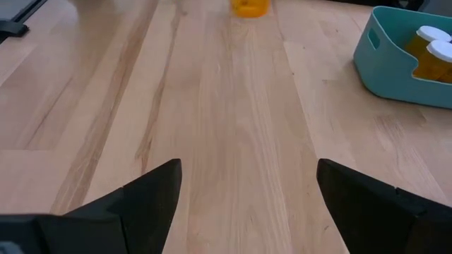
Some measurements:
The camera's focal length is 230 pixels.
gap fingertips the white cap @ (431, 34): 410 mm.
the teal bin @ (386, 64) side-to-side offset relative to the gripper: Right 203 mm.
the teal bin @ (386, 64) depth along approach from the gripper tips: 220 mm.
